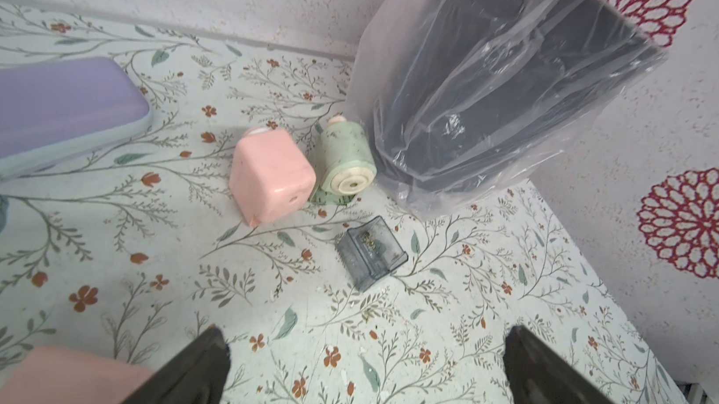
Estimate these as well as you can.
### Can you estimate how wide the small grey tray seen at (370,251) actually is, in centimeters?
I'd estimate 6.2 centimeters.

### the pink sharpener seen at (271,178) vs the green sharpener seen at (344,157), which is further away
The green sharpener, it's more distant.

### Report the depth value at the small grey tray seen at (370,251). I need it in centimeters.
33.1 centimeters from the camera.

